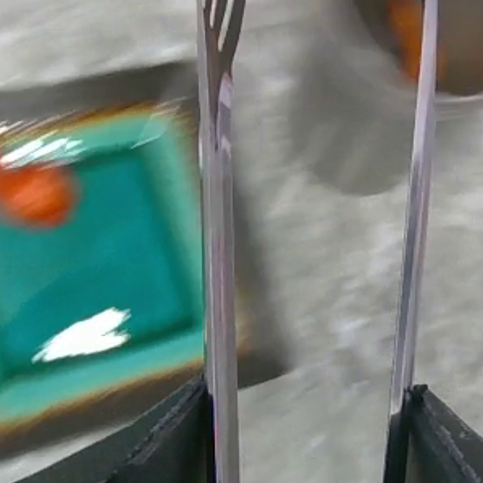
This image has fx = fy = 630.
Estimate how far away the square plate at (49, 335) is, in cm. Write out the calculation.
Actual size ≈ 20.3 cm
Opposite edges: (18, 91), (88, 426)
Size in pixels = √((88 - 18)² + (426 - 91)²) = 342 px
Distance = focal length × actual size / size in pixels = 630 × 20.3 / 342 = 37.4 cm
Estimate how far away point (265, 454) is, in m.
0.408
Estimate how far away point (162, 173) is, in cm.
39.5
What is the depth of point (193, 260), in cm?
39.6
